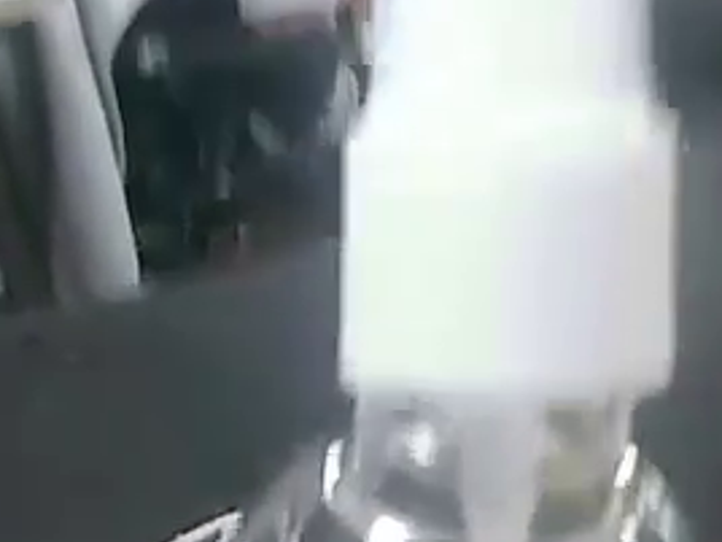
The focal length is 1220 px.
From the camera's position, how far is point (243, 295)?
41.3 centimetres

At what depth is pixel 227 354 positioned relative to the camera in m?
0.37

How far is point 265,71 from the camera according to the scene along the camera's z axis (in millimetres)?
1663

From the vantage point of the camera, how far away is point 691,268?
0.43 m

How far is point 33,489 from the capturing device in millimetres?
296

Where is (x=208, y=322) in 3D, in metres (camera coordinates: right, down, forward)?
(-0.049, 0.016, 0.390)

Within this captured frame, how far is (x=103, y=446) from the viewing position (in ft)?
1.03

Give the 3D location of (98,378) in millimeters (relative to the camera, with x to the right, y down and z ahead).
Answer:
(-76, 31, 354)

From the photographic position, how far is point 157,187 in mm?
1667

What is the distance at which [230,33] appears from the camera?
165.1 centimetres

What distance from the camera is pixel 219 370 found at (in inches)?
14.02
